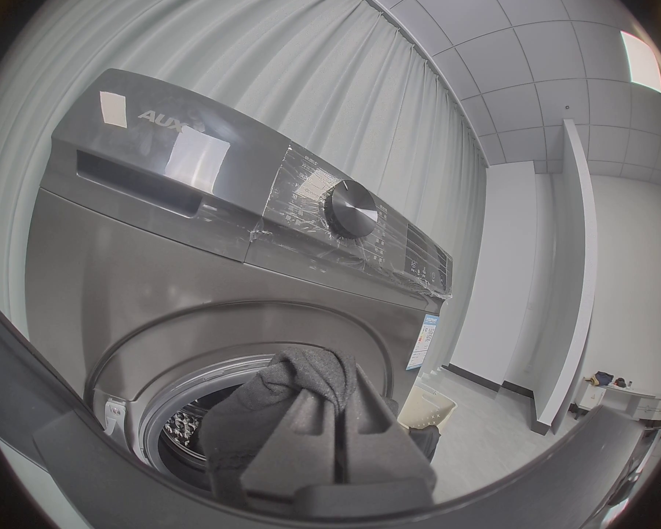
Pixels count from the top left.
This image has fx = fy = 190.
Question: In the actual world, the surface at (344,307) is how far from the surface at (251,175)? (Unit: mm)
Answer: About 161 millimeters.

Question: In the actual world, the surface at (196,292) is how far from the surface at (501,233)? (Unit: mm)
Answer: About 2941 millimeters.

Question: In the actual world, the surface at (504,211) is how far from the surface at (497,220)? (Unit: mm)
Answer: About 163 millimeters.

